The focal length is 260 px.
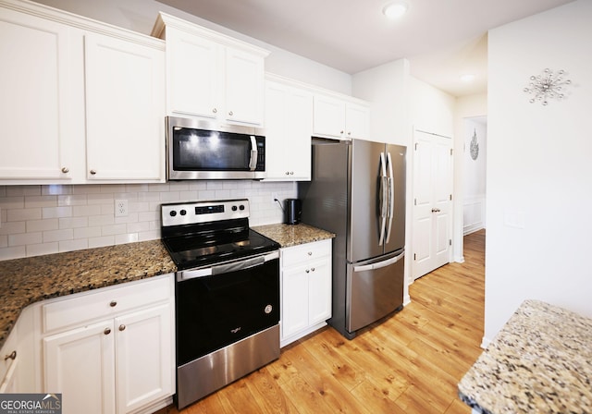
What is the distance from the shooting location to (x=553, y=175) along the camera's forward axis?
6.44ft

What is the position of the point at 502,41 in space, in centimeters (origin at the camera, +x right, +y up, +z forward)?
(172, 138, 218)

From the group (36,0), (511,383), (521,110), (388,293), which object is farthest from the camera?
(388,293)

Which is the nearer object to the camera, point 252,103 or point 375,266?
point 252,103

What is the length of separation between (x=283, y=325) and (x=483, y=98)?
14.3ft

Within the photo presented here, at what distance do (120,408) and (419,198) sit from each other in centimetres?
371

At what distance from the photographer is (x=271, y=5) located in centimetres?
200

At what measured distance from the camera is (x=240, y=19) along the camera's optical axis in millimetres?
2215

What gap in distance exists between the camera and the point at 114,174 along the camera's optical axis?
1638 mm

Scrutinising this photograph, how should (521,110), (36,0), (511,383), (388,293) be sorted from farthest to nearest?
1. (388,293)
2. (521,110)
3. (36,0)
4. (511,383)

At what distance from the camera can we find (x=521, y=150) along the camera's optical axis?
82.6 inches

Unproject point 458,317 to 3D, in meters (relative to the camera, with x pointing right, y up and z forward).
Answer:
(1.72, -1.17, 2.77)

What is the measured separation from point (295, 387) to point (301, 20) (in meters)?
2.87

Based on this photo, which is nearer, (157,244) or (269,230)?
(157,244)

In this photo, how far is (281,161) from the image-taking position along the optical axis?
2.43 meters

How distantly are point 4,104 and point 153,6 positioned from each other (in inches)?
48.9

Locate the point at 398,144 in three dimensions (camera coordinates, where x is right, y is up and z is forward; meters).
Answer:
(1.12, 0.68, 2.87)

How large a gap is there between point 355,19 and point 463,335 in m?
2.98

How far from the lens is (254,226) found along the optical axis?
2.62 m

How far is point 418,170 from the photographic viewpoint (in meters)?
3.60

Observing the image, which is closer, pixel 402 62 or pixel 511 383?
pixel 511 383

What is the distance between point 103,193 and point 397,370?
8.33 ft

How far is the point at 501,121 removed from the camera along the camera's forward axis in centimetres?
218
